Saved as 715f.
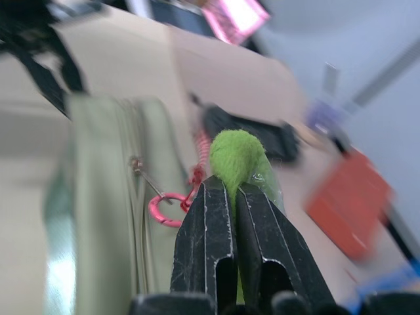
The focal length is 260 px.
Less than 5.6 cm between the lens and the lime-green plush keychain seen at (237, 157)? no
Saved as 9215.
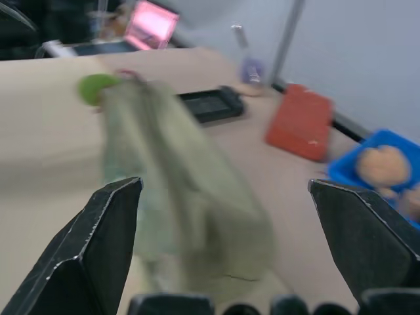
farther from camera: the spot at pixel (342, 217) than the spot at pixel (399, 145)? no
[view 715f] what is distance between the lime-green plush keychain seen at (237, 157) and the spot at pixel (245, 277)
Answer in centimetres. 4.2 cm
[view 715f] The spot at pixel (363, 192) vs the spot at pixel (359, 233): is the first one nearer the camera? no
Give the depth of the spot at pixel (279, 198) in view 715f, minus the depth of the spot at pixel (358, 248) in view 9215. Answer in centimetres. 3.7 cm
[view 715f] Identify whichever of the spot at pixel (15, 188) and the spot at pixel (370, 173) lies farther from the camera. the spot at pixel (370, 173)
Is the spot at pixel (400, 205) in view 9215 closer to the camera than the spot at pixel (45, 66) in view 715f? no
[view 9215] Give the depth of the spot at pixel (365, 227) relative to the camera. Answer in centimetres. 7.1 cm
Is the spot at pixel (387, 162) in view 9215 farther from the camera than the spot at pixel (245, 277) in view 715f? yes
